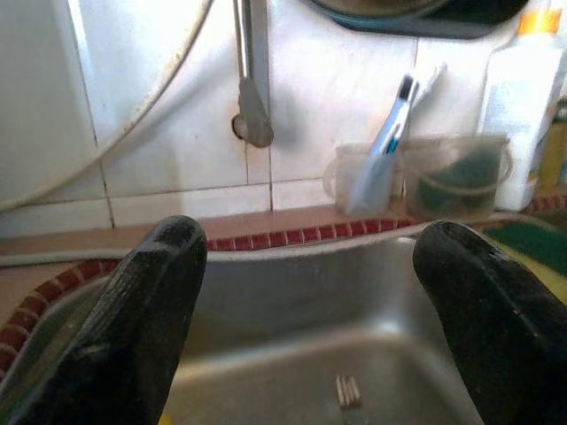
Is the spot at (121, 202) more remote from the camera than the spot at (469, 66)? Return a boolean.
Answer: false
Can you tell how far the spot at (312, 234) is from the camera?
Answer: 39.9 centimeters
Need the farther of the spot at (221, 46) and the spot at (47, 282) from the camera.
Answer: the spot at (221, 46)
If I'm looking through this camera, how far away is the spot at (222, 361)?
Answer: 39.4 centimeters
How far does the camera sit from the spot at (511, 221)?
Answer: 42.3 centimeters
